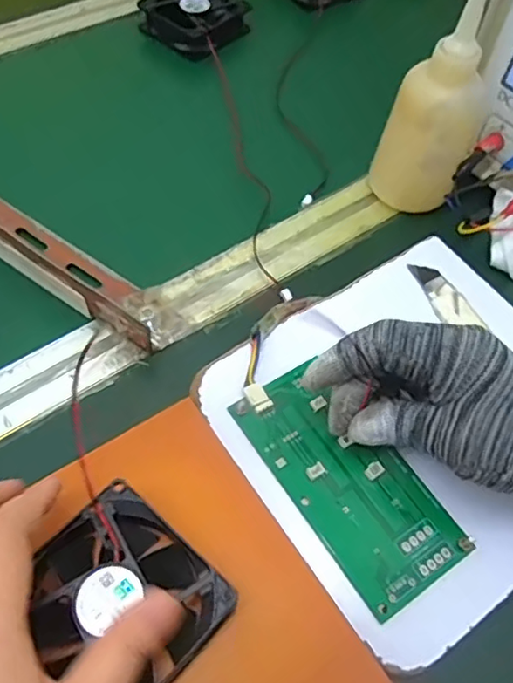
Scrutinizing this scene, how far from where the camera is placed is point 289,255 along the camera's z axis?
1.386ft

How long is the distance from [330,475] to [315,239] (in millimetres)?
189

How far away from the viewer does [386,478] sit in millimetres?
316

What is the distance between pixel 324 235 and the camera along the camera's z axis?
0.436 metres

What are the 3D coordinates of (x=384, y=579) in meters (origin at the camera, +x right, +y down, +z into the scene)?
(0.063, 0.118, 0.289)

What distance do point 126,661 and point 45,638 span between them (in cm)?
6.5

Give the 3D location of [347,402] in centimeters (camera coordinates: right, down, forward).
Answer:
(4.7, 3.2, 30.3)

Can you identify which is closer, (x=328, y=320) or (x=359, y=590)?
(x=359, y=590)

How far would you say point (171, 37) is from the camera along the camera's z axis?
1.842 feet

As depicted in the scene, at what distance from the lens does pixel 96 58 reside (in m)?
0.563

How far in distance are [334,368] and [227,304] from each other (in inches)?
5.06

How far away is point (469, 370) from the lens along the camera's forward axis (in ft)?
0.874

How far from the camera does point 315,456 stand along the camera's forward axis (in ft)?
1.052

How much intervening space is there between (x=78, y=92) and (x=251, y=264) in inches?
11.23

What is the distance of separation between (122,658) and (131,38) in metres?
0.546

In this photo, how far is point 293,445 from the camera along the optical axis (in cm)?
32.4

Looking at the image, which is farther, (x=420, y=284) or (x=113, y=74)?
(x=113, y=74)

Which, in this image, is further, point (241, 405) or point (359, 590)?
point (241, 405)

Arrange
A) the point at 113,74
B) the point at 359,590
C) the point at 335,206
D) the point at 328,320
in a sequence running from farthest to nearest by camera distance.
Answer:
1. the point at 113,74
2. the point at 335,206
3. the point at 328,320
4. the point at 359,590

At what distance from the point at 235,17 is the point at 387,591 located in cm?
51.3

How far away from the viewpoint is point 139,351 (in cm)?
36.9

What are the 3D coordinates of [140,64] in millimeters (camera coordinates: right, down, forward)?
(-110, -264, 569)

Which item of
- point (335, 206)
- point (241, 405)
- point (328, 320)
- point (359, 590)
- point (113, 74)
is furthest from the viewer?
point (113, 74)
